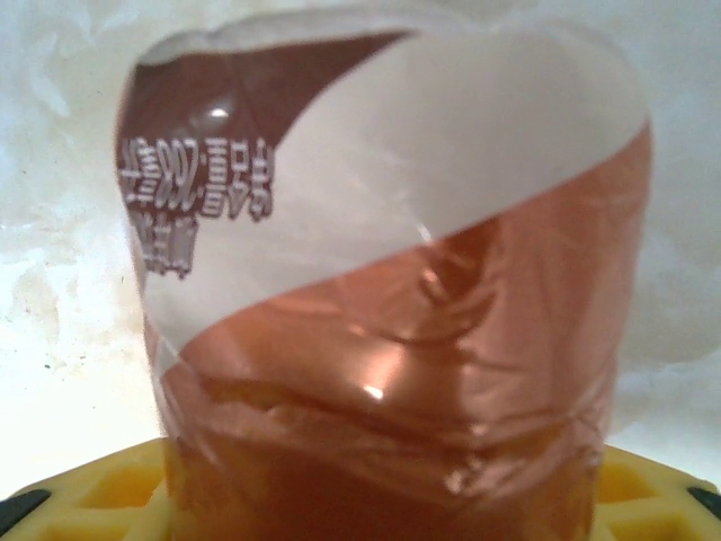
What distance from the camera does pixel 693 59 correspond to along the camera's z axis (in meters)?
0.100

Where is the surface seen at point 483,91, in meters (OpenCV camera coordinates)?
(0.036, -0.053, 0.127)

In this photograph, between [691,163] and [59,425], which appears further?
[59,425]

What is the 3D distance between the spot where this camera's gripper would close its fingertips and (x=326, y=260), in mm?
59

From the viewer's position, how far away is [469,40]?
12.4 centimetres

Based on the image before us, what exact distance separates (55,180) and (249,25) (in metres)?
0.079

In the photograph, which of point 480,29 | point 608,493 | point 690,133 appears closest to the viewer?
point 608,493

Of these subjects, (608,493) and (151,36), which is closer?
(608,493)

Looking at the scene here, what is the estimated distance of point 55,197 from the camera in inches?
5.58

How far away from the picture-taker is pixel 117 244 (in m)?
0.138

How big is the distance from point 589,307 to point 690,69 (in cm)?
6.1

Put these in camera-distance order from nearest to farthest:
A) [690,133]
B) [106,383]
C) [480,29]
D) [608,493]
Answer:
[608,493] < [690,133] < [480,29] < [106,383]

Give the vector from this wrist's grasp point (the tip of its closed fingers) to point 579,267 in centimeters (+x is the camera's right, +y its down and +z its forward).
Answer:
(6.0, -3.7, 2.9)

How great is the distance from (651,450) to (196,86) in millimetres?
162

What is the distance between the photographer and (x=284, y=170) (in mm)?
139

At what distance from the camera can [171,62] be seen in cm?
13.6

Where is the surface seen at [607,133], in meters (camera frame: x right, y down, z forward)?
(0.065, -0.037, 0.116)

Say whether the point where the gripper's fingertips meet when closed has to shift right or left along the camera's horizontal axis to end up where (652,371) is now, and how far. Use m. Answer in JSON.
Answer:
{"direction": "right", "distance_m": 0.070}

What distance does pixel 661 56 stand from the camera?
0.101 meters

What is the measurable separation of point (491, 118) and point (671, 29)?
0.044 metres

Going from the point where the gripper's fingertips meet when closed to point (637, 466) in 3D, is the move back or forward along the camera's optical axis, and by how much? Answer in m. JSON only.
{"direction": "back", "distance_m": 0.024}

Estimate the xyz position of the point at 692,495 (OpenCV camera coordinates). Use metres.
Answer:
(0.047, 0.031, 0.062)

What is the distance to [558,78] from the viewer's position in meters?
0.120

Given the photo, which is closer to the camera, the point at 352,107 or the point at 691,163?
the point at 691,163

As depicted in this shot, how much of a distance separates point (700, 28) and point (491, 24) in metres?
0.047

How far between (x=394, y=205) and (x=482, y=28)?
0.054 m

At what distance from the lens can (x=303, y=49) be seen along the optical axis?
0.438 ft
